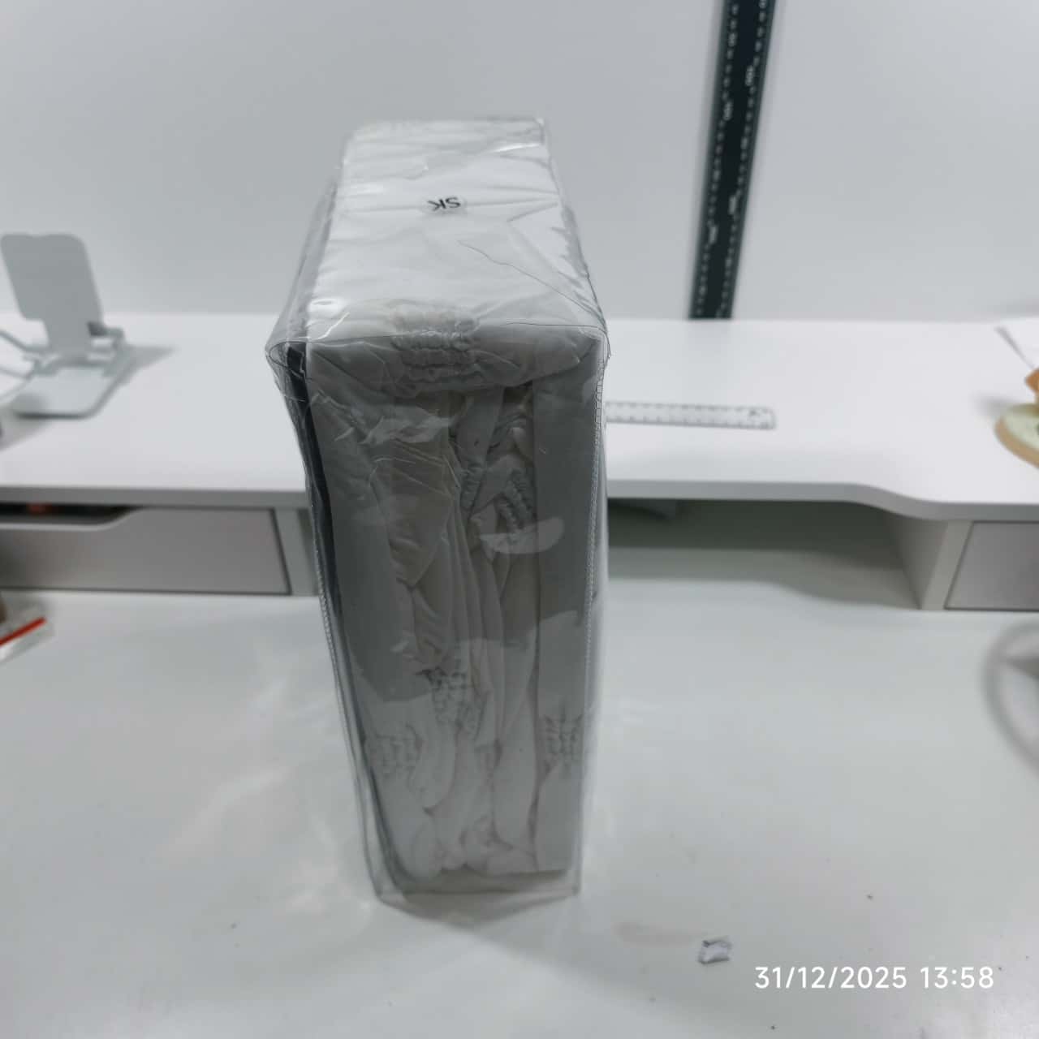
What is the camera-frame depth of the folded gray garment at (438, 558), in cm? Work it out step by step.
Opposite edges: (438, 122), (438, 893)
True size parallel to the image plane: about 40.0 cm
Apparent size = 893 - 122 = 771 px
Focal length: about 920 px
Distance = focal length * true size / apparent size = 920 * 40.0 / 771 = 47.7 cm
